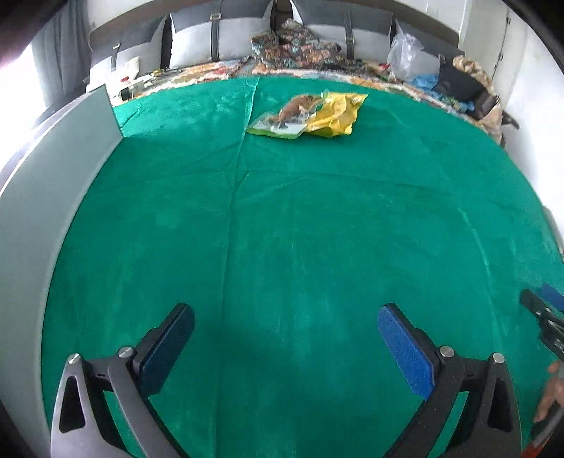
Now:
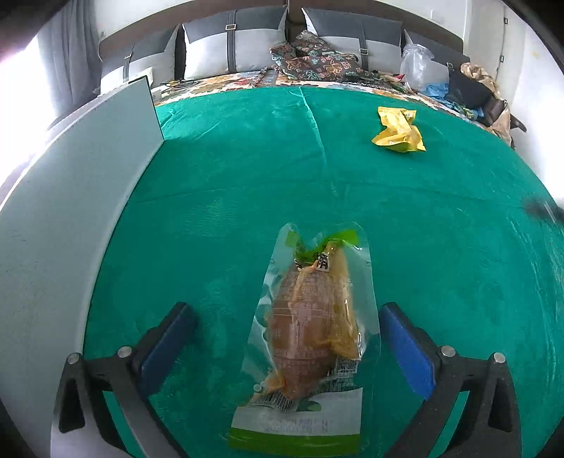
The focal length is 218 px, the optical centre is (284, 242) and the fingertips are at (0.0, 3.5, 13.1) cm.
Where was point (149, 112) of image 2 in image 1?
[107, 117]
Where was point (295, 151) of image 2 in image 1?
[219, 143]
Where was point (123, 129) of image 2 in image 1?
[81, 137]
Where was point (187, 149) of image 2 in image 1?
[136, 147]
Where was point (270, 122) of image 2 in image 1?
[210, 116]
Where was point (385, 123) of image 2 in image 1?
[325, 109]
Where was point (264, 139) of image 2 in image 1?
[199, 133]
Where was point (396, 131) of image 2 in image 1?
[329, 116]
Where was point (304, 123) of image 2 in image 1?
[240, 114]
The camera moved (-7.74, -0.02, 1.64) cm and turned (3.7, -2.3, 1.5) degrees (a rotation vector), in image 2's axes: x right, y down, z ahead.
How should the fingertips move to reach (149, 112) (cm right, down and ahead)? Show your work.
In image 1: (107, 117)
Lens distortion: too large to triangulate
Depth ≈ 18.7 cm
Right of the camera ≈ -16.0 cm
Down from the camera ≈ -15.4 cm
Offset = (right, down, depth) − fingertips = (-16.0, -15.4, 18.7) − (0.0, 3.5, 13.1) = (-16.0, -18.9, 5.6) cm
Would the fingertips close on that exact spot? no
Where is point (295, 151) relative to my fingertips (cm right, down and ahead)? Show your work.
In image 1: (219, 143)
Lens distortion: too large to triangulate
Depth ≈ 20.3 cm
Right of the camera ≈ 1.0 cm
Down from the camera ≈ -9.0 cm
Offset = (right, down, depth) − fingertips = (1.0, -9.0, 20.3) − (0.0, 3.5, 13.1) = (1.0, -12.5, 7.2) cm
Would the fingertips close on that exact spot? no
